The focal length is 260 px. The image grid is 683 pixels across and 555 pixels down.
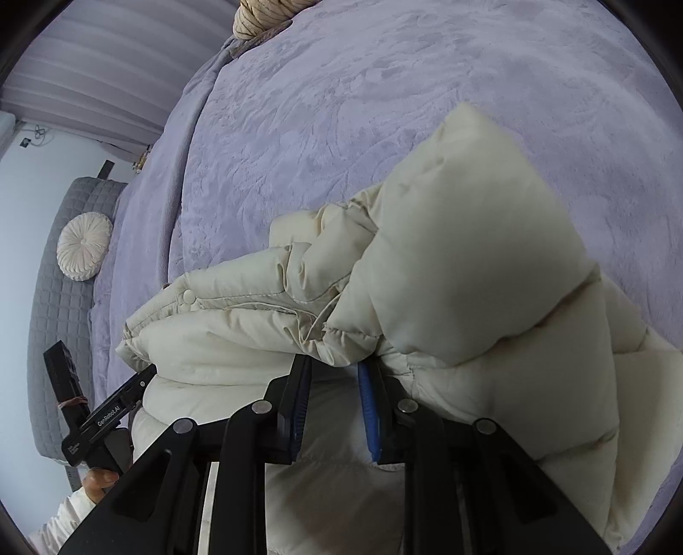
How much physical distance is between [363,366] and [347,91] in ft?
0.592

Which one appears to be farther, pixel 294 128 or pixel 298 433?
pixel 294 128

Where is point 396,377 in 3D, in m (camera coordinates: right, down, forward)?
(0.024, 0.033, 0.094)

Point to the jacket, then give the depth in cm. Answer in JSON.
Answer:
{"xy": [469, 255], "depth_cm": 6.0}

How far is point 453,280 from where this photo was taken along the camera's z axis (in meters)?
0.063

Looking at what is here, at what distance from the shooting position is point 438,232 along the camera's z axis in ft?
0.204

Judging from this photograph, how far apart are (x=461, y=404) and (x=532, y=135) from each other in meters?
0.110

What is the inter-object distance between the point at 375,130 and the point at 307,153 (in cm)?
4.9

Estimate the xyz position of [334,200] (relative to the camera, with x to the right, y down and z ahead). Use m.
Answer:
(0.000, -0.047, 0.130)

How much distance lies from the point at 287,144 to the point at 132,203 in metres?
0.803

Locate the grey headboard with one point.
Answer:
(56, 320)

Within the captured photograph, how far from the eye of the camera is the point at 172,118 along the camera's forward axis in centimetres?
68.4

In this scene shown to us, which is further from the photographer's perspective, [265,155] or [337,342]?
[265,155]

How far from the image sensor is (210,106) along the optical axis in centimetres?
38.4

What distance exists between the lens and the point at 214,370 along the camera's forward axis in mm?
137

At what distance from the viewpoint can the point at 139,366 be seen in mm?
227

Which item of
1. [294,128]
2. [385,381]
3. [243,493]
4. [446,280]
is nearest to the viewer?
[243,493]

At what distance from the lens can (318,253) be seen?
0.328 ft

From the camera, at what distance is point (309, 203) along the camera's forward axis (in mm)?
140
